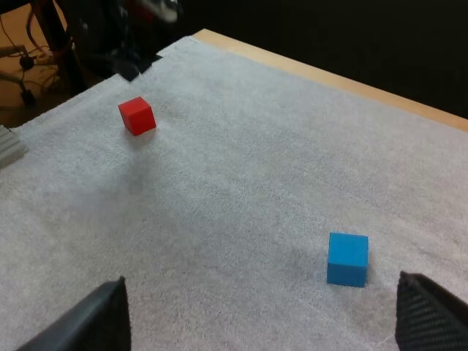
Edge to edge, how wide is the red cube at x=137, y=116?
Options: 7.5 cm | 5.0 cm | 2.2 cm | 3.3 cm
5.0 cm
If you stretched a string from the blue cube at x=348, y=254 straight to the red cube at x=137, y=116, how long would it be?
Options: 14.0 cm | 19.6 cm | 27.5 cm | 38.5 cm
38.5 cm
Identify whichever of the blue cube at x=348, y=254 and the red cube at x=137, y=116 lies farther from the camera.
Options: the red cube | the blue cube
the red cube
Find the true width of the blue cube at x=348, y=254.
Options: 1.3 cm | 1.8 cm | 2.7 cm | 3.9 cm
3.9 cm
